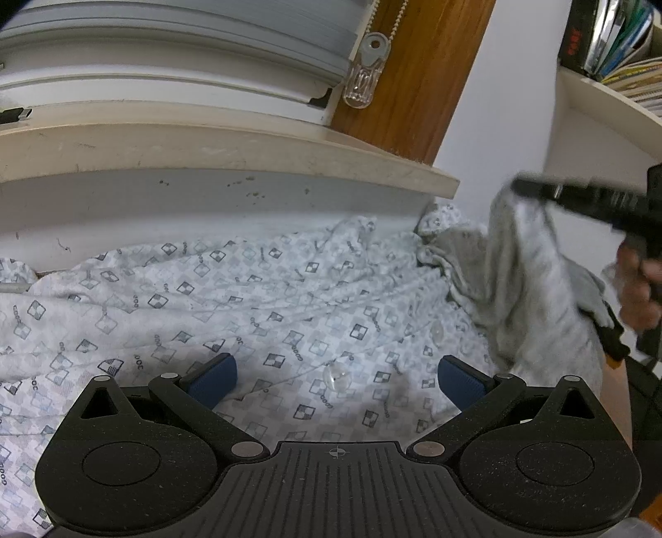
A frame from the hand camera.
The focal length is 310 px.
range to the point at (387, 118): 29.7 centimeters.
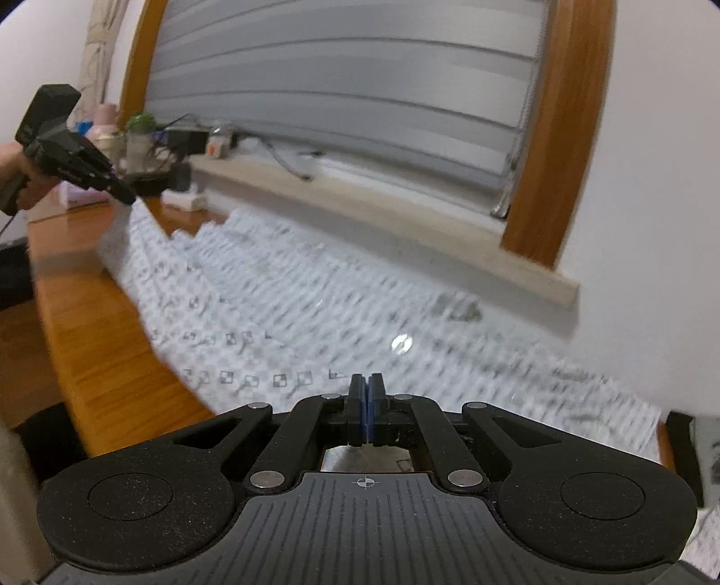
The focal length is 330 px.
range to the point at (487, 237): 43.9 centimeters.
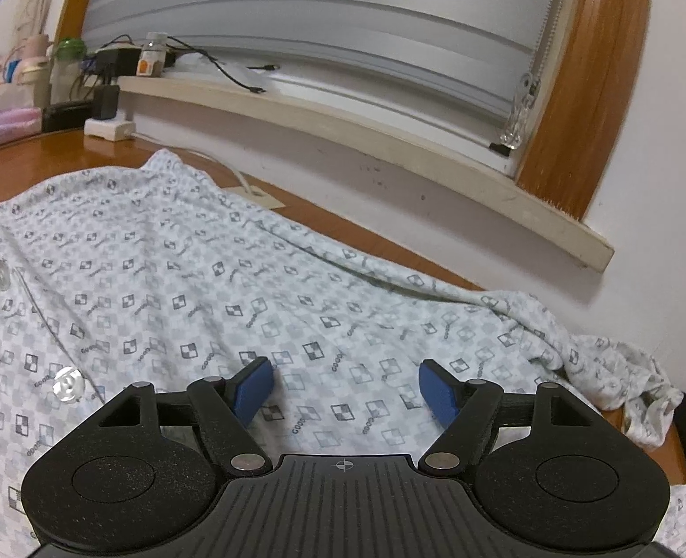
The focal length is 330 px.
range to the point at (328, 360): 17.6 centimeters.
